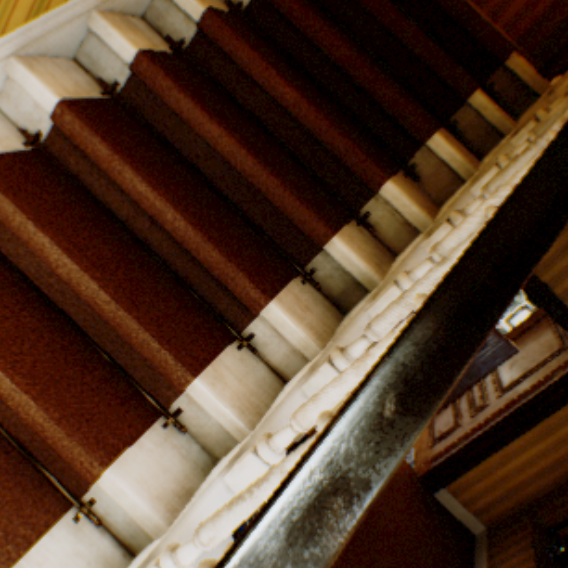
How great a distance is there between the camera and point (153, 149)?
94.6 inches

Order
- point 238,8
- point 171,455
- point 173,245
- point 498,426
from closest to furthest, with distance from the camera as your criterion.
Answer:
point 171,455, point 173,245, point 238,8, point 498,426

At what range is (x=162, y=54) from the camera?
2540mm

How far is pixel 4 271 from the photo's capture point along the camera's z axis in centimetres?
205

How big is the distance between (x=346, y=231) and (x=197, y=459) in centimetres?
111

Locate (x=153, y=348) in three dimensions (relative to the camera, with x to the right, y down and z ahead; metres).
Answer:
(-0.44, 0.22, 1.96)

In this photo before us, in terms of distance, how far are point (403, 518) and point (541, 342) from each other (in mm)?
2372

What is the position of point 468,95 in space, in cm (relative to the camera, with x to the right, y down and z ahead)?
(89, -91, 302)

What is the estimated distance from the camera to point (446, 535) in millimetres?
6201

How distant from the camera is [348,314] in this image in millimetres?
2467

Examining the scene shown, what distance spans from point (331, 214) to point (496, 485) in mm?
4997

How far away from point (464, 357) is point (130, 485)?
1140 mm

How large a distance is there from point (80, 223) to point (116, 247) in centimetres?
15

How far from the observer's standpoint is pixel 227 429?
1.98 metres

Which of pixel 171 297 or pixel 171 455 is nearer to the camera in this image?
pixel 171 455

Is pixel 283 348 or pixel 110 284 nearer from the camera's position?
pixel 110 284

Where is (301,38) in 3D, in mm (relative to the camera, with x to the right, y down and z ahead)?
(75, -1151, 2894)

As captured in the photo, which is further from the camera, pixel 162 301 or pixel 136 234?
pixel 136 234

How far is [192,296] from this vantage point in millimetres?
2279

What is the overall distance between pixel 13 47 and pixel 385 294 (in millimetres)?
1636

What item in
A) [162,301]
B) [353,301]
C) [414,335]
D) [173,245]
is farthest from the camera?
[353,301]

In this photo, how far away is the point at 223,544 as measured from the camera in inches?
97.7

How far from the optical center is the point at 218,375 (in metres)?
2.05
